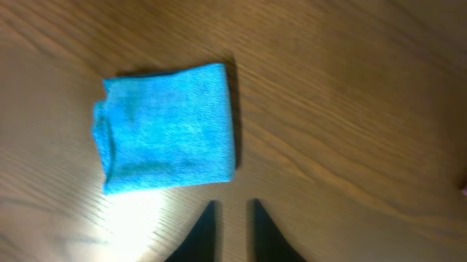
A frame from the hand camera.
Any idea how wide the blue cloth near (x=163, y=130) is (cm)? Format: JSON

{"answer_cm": 15.1}

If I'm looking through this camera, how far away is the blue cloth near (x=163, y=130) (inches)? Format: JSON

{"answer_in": 10.1}

